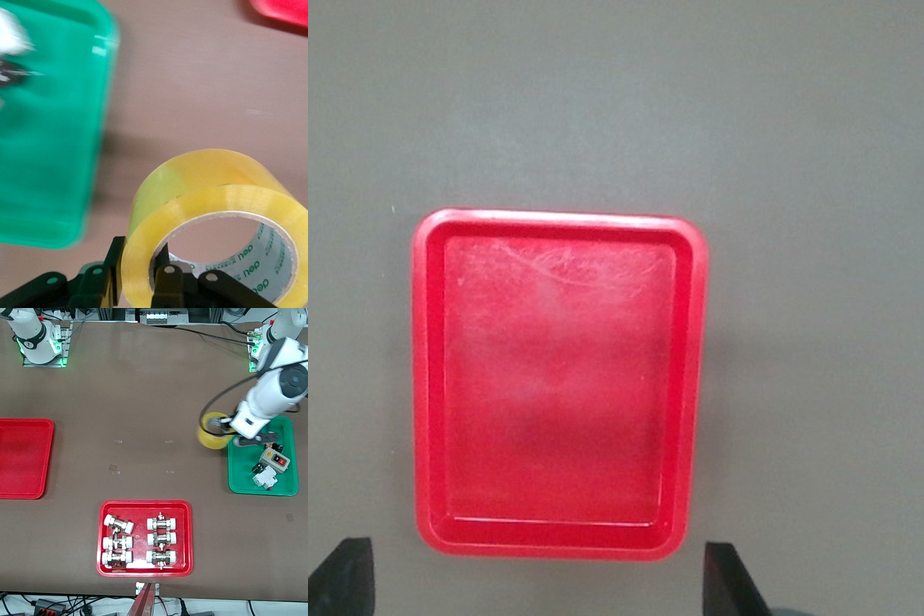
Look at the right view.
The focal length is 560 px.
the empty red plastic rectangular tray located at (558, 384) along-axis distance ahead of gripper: 0.388 m
